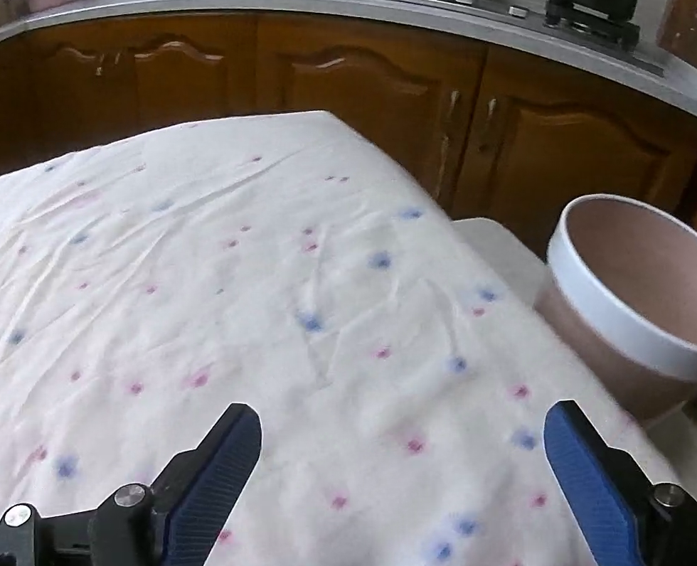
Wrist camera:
The bin near [648, 294] is farther from the camera than point [250, 343] by 15.5 cm.
The 3D distance between the flowered cloth near [220, 322] and the bin near [648, 294] comes to 42.6 cm.
The picture puts the flowered cloth near [220, 322] at a depth of 25.2 cm.
